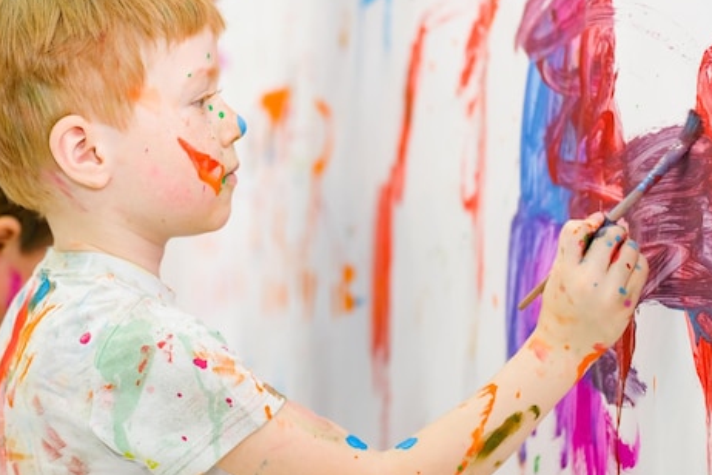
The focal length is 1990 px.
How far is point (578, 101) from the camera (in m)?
1.438
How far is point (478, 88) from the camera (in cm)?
156.9
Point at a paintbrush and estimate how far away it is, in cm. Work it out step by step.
Location: (641, 187)
Edge pixels: (521, 309), (701, 119)
Span in pixels = sqrt((701 - 521)^2 + (309 - 119)^2) = 262 px
Actual span: about 17.5 cm
Distance = focal length * actual span / span in pixels = 1990 * 17.5 / 262 = 132.9 cm
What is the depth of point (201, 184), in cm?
141.1
